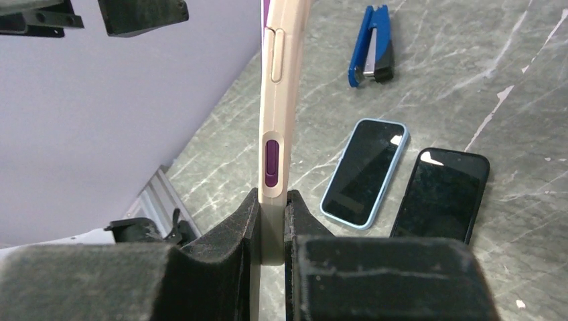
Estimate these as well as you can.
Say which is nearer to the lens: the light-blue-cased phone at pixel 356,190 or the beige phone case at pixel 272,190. beige phone case
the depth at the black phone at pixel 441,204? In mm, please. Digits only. 320
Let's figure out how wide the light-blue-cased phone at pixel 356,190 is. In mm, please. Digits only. 76
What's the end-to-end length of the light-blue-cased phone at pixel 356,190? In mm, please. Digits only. 152
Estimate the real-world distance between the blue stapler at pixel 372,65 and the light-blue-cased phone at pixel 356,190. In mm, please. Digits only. 196
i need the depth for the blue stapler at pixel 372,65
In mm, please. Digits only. 438
